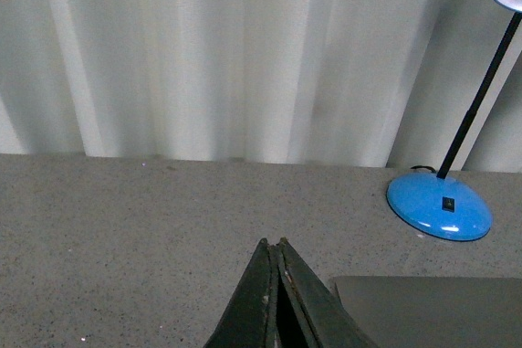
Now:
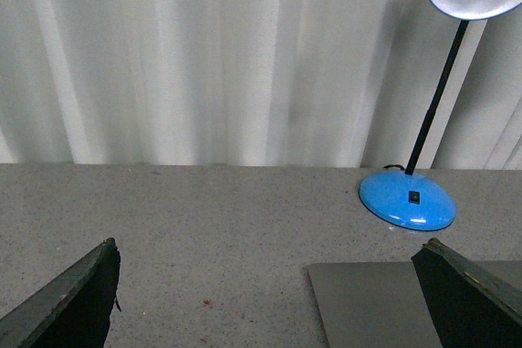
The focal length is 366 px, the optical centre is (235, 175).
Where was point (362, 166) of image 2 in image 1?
[388, 166]
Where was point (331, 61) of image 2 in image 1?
[363, 54]
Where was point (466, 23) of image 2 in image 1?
[521, 15]
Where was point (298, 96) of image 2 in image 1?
[325, 91]
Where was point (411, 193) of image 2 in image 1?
[445, 199]
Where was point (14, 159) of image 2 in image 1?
[23, 150]
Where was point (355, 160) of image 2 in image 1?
[381, 159]
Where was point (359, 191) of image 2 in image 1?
[386, 194]
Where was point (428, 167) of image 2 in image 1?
[459, 169]
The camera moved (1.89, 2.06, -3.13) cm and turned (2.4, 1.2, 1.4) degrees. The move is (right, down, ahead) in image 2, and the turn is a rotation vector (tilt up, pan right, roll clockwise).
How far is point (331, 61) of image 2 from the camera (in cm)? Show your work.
Match in image 1: (363, 54)
Lens distortion: small
Without the rotation = (363, 54) rotated by (-2.4, -1.2, -1.4) degrees = (350, 69)
Parallax in x = 350 - 331 = 19 px
Pixels from centre = 350 - 235 = 115 px
Depth = (focal length * move right - pixels from centre * move ahead) / parallax = (366 * 1.89 - 115 * (-3.13)) / 19 = (691.74 - (-359.95)) / 19 = 1051.69 / 19 = 55.4 cm
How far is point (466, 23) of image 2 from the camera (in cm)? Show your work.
Match in image 1: (521, 15)
Lens distortion: small
Without the rotation = (521, 15) rotated by (-2.4, -1.2, -1.4) degrees = (500, 29)
Parallax in x = 500 - 466 = 34 px
Pixels from centre = 500 - 235 = 265 px
Depth = (focal length * move right - pixels from centre * move ahead) / parallax = (366 * 1.89 - 265 * (-3.13)) / 34 = (691.74 - (-829.45)) / 34 = 1521.19 / 34 = 44.7 cm
